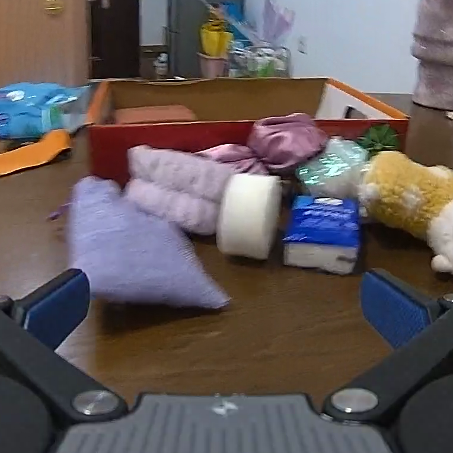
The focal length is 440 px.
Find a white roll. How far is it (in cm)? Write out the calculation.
Position in the image: (250, 217)
Opposite edges: (244, 257), (255, 173)
Size in pixels = √((255 - 244)² + (257 - 173)²) = 85 px
Actual size ≈ 6.0 cm
Depth = focal length × actual size / size in pixels = 440 × 6.0 / 85 = 31.1 cm
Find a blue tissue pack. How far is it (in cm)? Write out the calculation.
Position in the image: (324, 232)
Opposite edges: (285, 229), (360, 240)
Size in pixels = √((360 - 285)² + (240 - 229)²) = 76 px
Actual size ≈ 5.5 cm
Depth = focal length × actual size / size in pixels = 440 × 5.5 / 76 = 31.8 cm
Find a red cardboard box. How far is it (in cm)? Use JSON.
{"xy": [170, 140], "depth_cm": 39.6}
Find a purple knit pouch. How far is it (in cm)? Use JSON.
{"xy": [140, 249], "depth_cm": 26.3}
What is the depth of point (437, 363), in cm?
6.8
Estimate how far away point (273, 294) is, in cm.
28.3
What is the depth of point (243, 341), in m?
0.239
